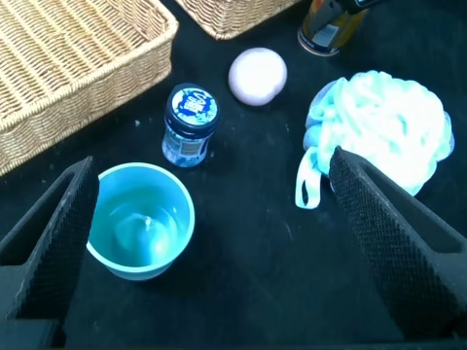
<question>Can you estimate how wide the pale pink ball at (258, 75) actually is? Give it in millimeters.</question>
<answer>68</answer>
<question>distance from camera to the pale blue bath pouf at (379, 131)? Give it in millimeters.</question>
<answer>288</answer>
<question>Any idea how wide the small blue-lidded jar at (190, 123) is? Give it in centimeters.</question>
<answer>4.5</answer>
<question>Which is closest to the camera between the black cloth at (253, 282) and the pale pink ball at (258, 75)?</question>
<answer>black cloth</answer>
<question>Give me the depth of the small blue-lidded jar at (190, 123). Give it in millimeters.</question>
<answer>272</answer>
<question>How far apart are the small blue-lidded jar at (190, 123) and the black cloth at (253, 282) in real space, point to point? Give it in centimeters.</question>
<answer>16.0</answer>
